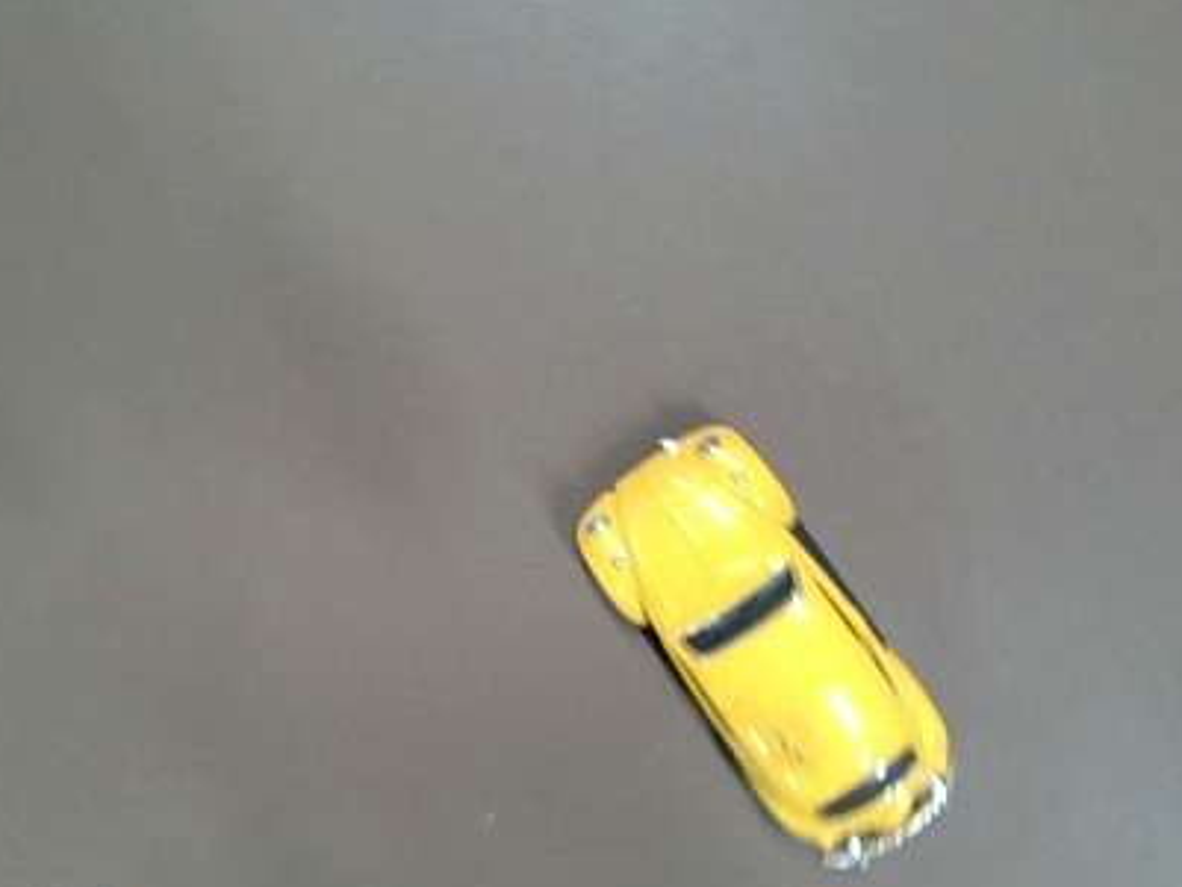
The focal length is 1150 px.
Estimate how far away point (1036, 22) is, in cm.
25.7
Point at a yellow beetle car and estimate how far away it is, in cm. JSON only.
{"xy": [694, 543], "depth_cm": 24.8}
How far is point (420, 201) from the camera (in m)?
0.271
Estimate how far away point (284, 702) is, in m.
0.289
